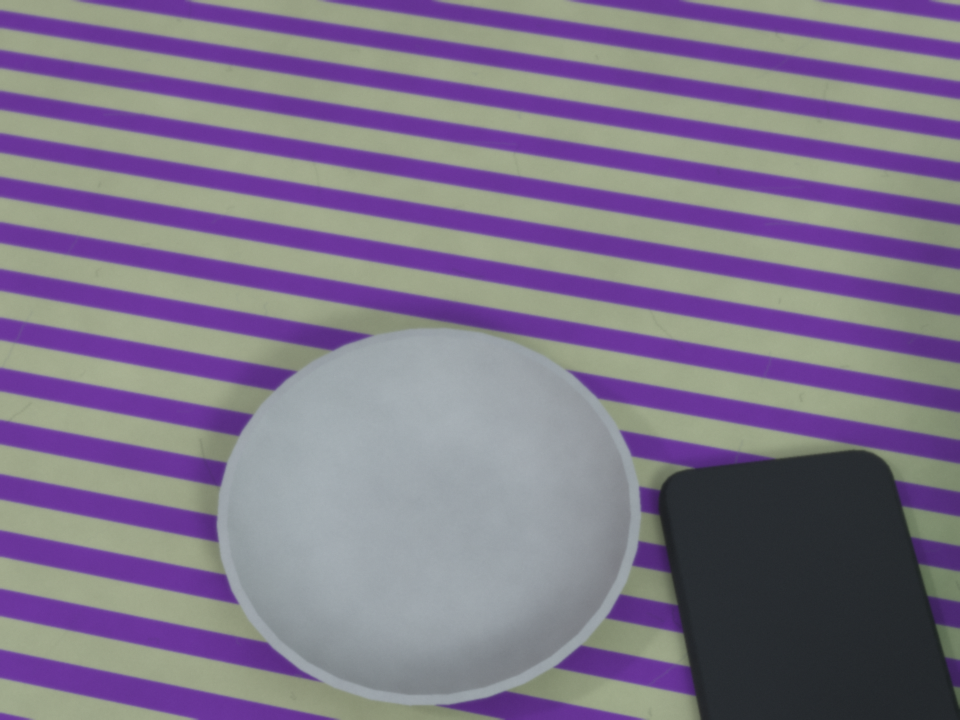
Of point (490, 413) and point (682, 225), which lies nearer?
point (490, 413)

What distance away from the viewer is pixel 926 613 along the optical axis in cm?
53.0

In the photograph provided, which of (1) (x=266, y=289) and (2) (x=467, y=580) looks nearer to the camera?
(2) (x=467, y=580)

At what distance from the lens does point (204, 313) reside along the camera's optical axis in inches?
23.69

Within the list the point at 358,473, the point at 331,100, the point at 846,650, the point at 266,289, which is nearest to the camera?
the point at 846,650

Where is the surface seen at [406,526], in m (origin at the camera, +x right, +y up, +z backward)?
(-0.023, -0.052, -0.553)

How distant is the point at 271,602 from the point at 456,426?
3.38 inches

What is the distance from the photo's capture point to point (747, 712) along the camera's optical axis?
0.515 metres

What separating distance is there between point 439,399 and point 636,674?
0.356 feet

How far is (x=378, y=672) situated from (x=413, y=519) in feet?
0.184

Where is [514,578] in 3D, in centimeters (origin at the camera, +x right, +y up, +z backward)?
(1.1, -6.7, -54.3)

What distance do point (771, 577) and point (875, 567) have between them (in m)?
0.032

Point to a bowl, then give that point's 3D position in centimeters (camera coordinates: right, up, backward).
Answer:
(428, 516), at (-1.6, -4.9, -55.5)

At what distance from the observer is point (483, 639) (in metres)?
0.531

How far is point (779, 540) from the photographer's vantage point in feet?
1.785

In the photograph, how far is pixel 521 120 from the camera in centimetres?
64.5

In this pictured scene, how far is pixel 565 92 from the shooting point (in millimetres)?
652

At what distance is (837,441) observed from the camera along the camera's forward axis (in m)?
0.572
